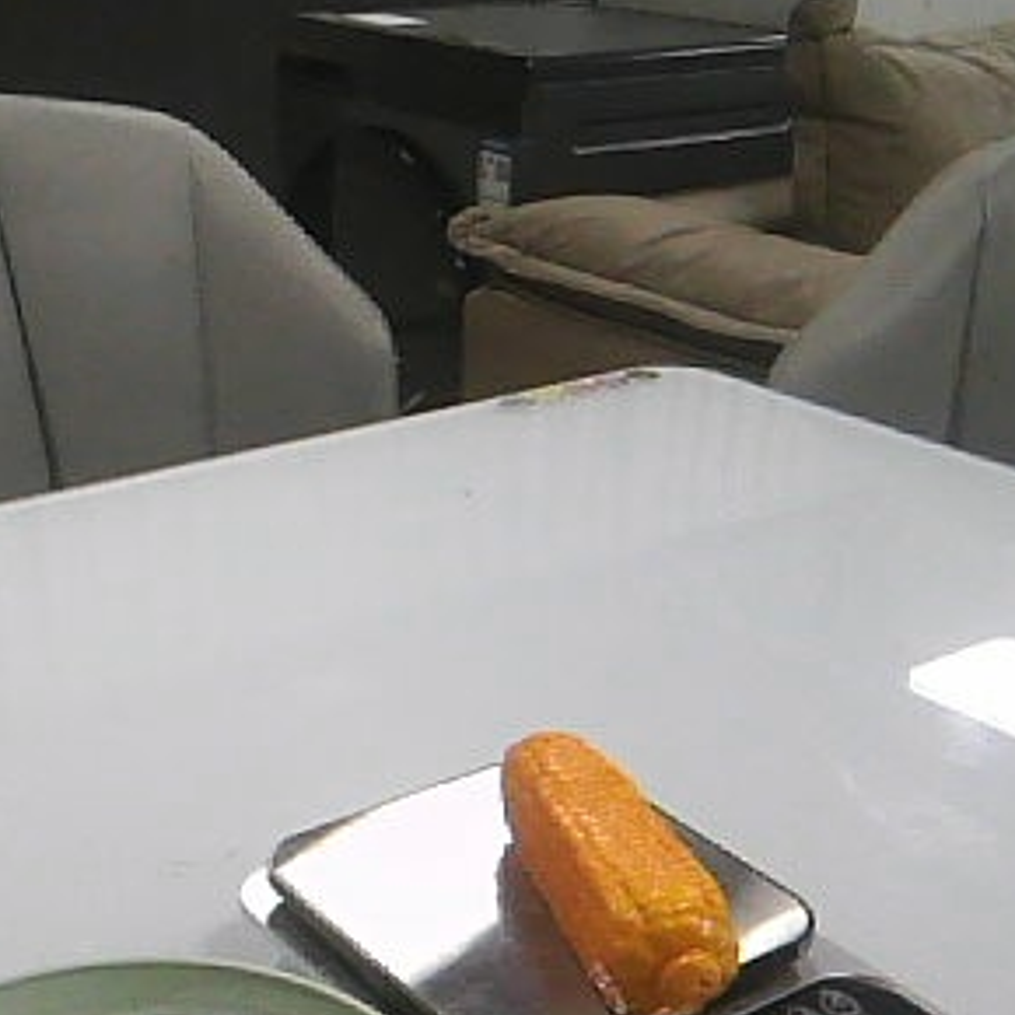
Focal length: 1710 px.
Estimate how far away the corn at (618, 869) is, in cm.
51.0
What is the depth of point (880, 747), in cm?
72.0
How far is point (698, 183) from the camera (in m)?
2.184
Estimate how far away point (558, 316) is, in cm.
196.5
